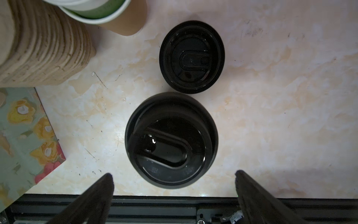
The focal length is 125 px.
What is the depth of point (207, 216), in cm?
26.2
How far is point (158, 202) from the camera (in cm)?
26.7
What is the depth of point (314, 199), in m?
0.257
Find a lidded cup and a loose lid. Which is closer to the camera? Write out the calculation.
Lidded cup: at (171, 139), depth ≈ 10.4 cm
Loose lid: at (191, 57), depth ≈ 18.9 cm
Compare the depths: 10.4 < 18.9
Closer to the camera: lidded cup
